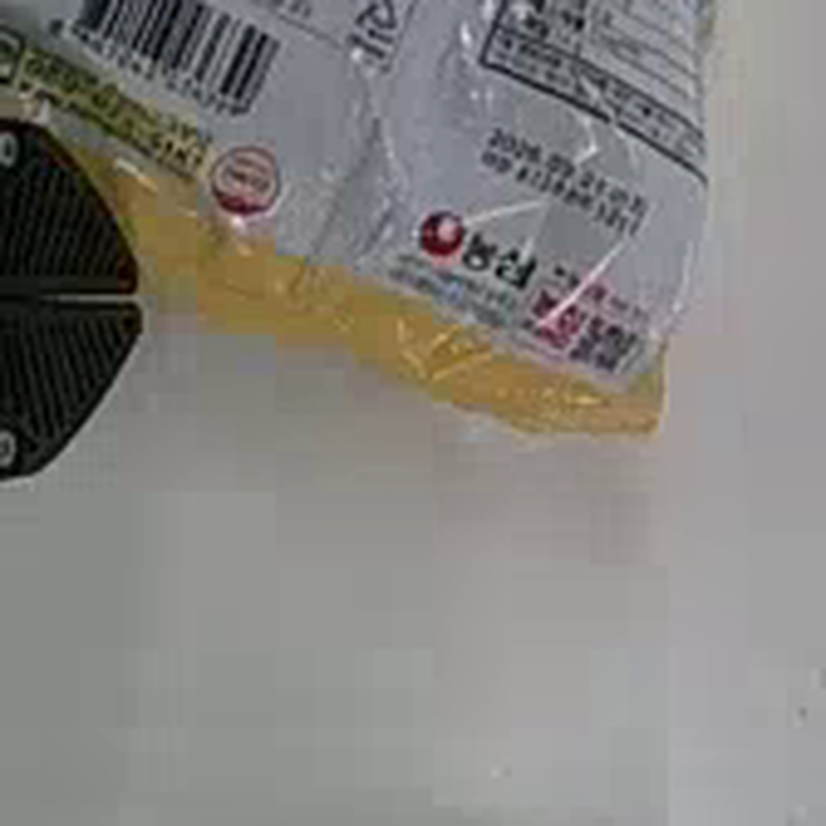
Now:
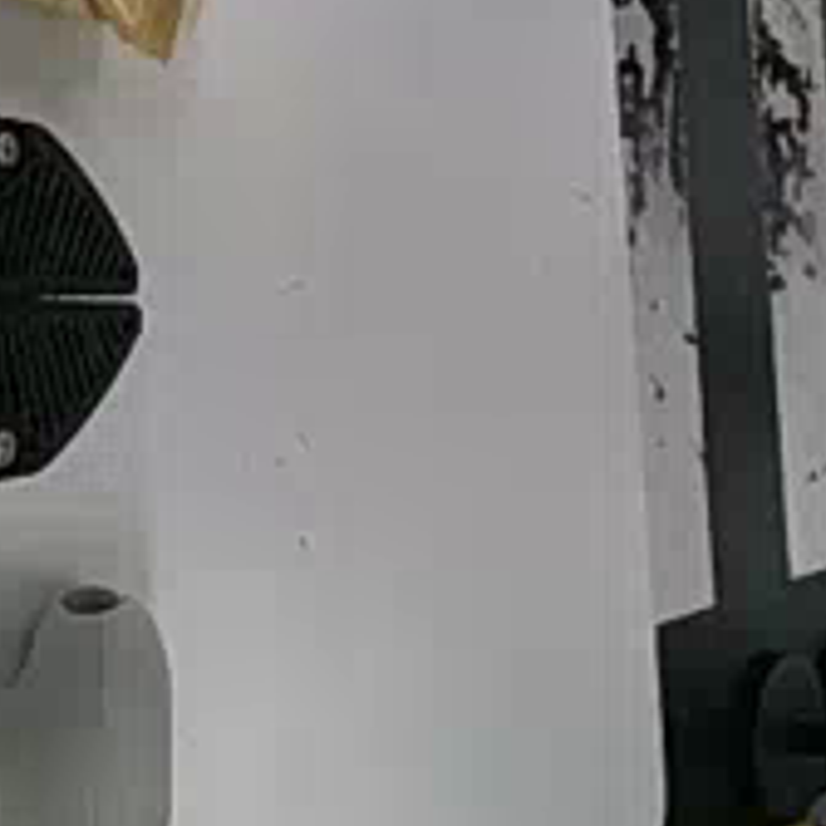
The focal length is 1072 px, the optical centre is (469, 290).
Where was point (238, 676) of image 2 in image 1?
out of view
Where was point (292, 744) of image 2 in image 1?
out of view
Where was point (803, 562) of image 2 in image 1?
out of view
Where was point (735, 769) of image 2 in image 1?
out of view
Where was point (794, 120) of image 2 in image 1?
out of view
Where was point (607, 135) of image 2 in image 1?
out of view
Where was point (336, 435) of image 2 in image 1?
out of view
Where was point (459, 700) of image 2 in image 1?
out of view
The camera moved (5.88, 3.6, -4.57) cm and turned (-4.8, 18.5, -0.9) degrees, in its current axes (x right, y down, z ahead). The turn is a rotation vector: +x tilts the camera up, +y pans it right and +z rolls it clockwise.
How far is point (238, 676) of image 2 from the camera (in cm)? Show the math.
In image 1: out of view, so can't triangulate
Depth ~ 34.3 cm
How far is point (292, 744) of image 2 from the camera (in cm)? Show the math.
In image 1: out of view, so can't triangulate
Depth ~ 35.5 cm
